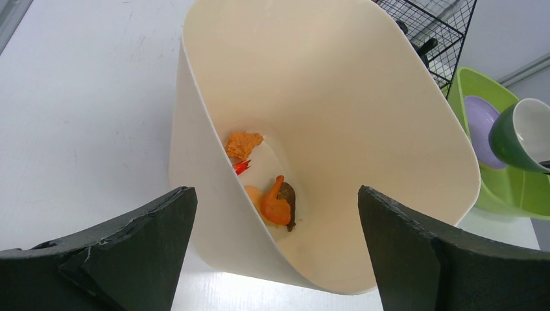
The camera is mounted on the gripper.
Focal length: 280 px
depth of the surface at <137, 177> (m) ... 0.37
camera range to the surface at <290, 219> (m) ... 0.43
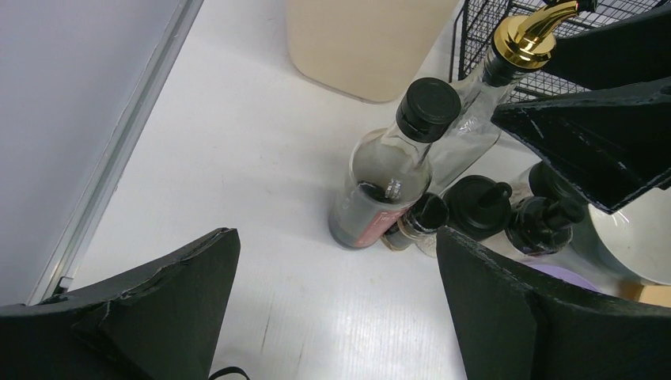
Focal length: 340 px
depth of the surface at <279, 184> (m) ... 0.42
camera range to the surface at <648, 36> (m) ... 0.20
